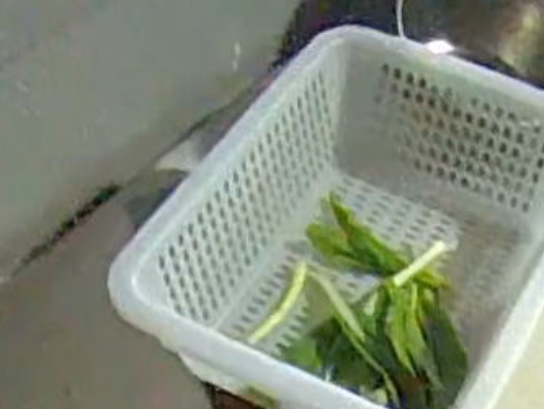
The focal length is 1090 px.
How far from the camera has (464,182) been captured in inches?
30.99

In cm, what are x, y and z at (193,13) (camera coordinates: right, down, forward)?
(-6.6, -16.4, 96.6)

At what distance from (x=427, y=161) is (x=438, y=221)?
0.047 metres

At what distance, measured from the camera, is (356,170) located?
0.805 metres

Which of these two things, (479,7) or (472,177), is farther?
(479,7)

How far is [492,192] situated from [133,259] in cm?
28.3

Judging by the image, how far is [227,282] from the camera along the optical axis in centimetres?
71.0

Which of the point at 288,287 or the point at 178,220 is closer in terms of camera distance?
the point at 178,220

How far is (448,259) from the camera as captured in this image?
75.7cm

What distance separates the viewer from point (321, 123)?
773 millimetres

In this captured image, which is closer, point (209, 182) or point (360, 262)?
point (209, 182)

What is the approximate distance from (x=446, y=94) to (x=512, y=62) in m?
0.147

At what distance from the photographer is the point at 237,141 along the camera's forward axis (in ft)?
2.304

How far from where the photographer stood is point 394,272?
2.398 feet

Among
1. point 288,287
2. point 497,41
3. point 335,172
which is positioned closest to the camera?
point 288,287

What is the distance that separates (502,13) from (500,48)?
33mm

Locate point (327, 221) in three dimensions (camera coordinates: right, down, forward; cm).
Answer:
(4.1, 1.2, 79.7)

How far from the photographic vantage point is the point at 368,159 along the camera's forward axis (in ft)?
2.620

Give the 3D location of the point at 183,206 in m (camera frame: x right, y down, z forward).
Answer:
(-0.052, 0.002, 0.660)

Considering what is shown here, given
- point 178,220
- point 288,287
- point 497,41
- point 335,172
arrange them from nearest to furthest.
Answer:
point 178,220 < point 288,287 < point 335,172 < point 497,41

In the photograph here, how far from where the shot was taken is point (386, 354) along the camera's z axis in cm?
68.4

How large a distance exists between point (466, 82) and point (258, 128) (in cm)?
15.3
